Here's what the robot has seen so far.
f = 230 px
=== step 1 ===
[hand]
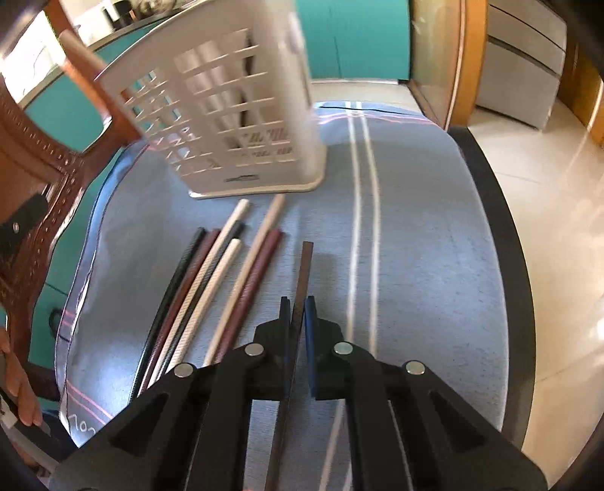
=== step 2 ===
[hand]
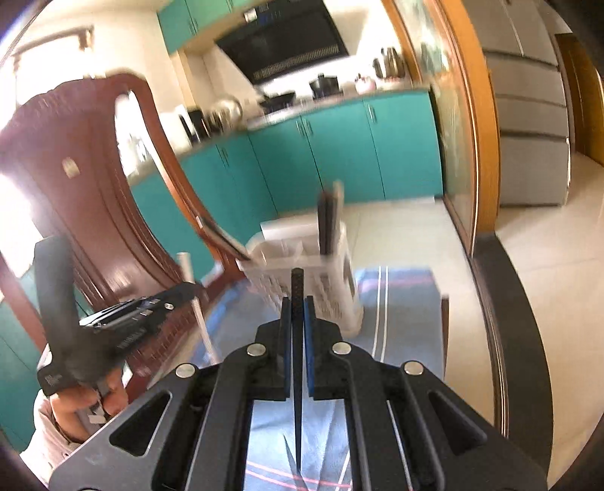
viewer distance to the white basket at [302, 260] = 10.8 inches.
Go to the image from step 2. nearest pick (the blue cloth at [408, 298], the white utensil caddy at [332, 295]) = The white utensil caddy.
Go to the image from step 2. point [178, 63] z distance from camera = 52.5 inches.
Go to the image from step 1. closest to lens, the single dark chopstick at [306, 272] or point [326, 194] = The single dark chopstick at [306, 272].
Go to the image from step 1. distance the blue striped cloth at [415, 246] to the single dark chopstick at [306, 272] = 2.8 inches.
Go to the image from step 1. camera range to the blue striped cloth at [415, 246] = 5.2 inches.
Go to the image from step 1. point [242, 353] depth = 3.0 inches.
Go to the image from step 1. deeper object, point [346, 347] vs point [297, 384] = Point [297, 384].
